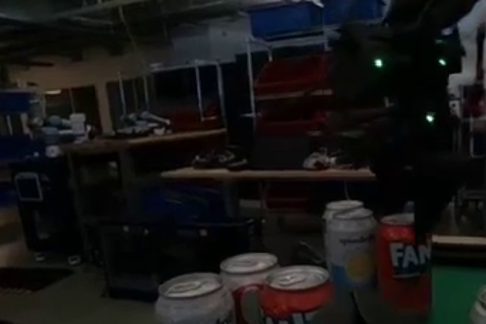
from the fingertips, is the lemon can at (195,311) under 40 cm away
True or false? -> True
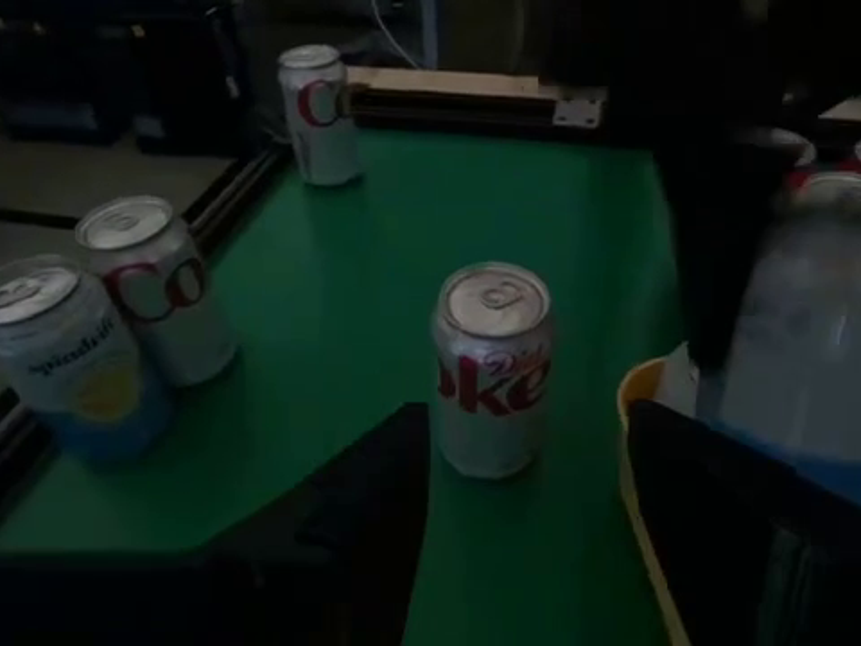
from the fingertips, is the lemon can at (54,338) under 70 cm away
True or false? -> True
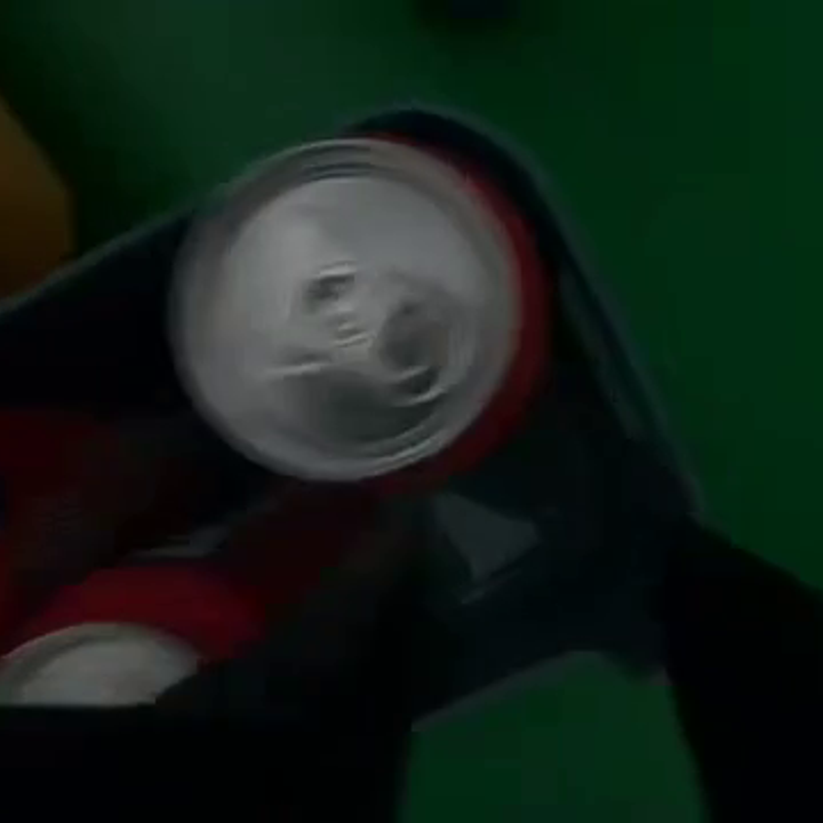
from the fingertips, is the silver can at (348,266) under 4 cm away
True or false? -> False
